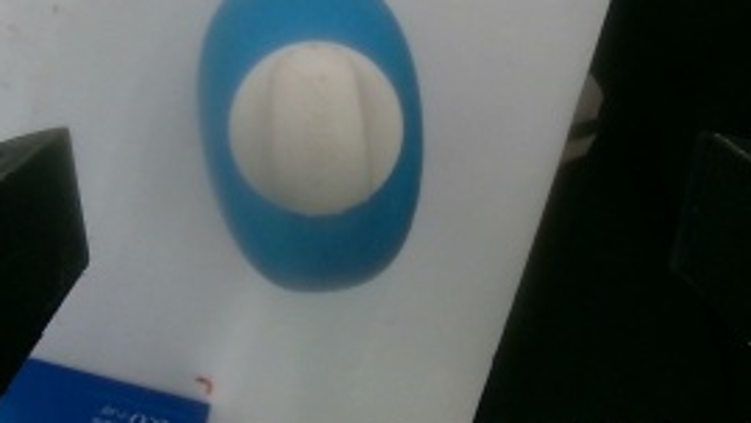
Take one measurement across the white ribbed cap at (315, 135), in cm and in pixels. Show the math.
Real size ~ 3.3 cm
Edge pixels: (315, 43), (315, 215)
Apparent size = 215 - 43 = 172 px
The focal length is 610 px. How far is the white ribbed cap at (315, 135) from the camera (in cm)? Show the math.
Distance = focal length * real size / apparent size = 610 * 3.3 / 172 = 11.7 cm
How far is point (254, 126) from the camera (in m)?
0.112
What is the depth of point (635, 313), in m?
0.417
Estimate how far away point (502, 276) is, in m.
0.311
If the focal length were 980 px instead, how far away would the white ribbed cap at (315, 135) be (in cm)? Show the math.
Distance = focal length * real size / apparent size = 980 * 3.3 / 172 = 18.8 cm
